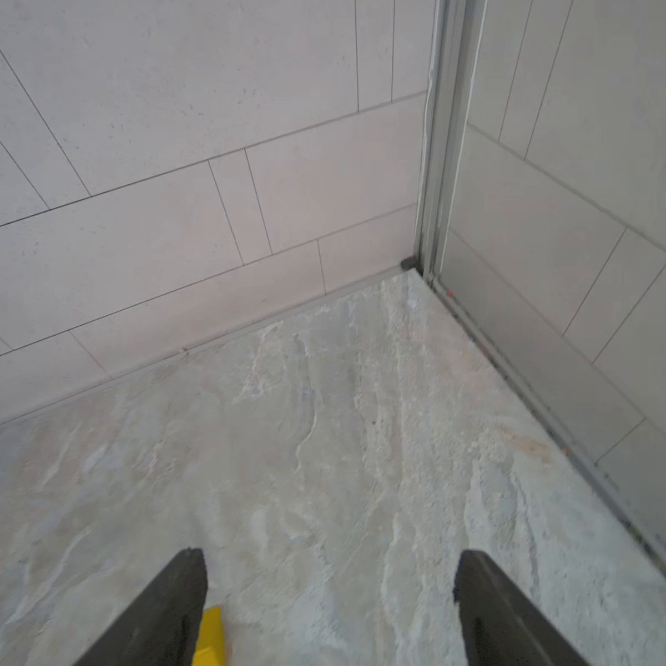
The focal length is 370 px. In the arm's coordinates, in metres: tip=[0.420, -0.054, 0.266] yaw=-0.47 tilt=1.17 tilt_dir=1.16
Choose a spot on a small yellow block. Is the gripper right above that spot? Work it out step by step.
Small yellow block: pixel (210, 644)
Spot straight below the gripper: (377, 641)
Gap right in the picture ≈ -0.119 m
Gap up in the picture ≈ -0.004 m
Picture right, in the arm's axes = (cos(yaw), sin(yaw)) = (cos(-0.47), sin(-0.47)) = (0.892, -0.453)
Picture up, in the arm's axes = (-sin(yaw), cos(yaw)) = (0.453, 0.892)
Move = gap right × picture right + gap up × picture up = -0.119 × (0.892, -0.453) + (-0.004) × (0.453, 0.892) = (-0.108, 0.050) m
Goal = tip + move = (0.420, -0.054) + (-0.108, 0.050) = (0.312, -0.004) m
Length of the move = √((-0.108)² + 0.050²) = 0.119 m
Lined up (within 0.02 m)? 0.119 ≥ 0.02, so no
